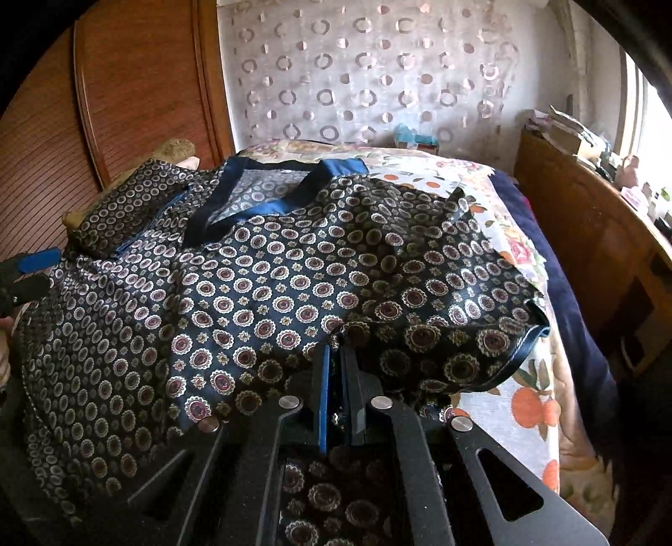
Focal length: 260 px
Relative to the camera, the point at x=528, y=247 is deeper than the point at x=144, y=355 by 47.7cm.
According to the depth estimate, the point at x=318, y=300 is 18.1cm from the camera.
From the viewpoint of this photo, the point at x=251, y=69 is 145.2cm away.
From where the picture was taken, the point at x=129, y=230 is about 26.5cm away.
